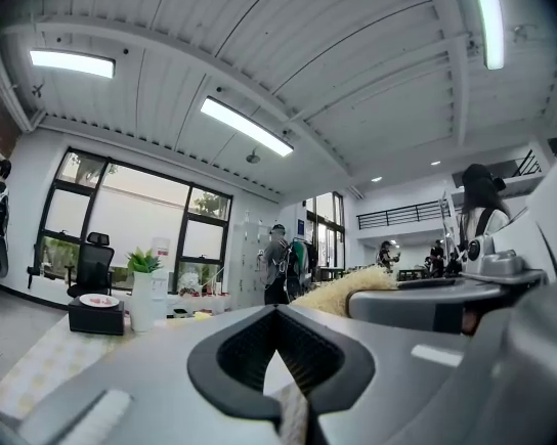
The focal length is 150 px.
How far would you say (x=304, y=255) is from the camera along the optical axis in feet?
12.864

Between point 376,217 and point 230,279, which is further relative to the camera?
point 376,217

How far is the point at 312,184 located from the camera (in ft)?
11.328

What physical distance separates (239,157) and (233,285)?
2354mm

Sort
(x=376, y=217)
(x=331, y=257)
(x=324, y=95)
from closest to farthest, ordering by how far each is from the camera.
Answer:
(x=324, y=95) < (x=331, y=257) < (x=376, y=217)

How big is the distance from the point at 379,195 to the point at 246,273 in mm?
7884

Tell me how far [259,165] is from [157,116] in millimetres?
1919

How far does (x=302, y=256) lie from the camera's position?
387.5cm

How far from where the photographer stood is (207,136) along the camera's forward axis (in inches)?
84.16

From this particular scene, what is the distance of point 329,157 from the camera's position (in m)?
2.236

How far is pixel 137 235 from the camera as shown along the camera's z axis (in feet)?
6.840

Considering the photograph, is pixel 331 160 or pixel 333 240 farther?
pixel 333 240

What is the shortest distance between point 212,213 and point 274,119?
2254mm

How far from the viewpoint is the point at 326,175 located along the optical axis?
3098 millimetres

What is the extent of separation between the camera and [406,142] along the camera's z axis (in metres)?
1.864

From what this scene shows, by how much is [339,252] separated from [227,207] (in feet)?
17.608

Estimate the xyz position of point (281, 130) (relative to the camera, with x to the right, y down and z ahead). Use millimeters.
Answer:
(41, -1319, 2030)

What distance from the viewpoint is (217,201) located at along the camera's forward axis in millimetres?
3305

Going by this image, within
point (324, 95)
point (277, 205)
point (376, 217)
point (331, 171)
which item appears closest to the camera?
point (324, 95)

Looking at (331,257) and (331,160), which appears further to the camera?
(331,257)

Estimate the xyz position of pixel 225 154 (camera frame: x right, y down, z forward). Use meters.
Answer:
(-0.948, -1.235, 2.599)

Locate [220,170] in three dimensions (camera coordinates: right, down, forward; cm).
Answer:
(-118.7, -108.9, 299.6)

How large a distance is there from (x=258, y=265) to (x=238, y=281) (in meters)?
0.502
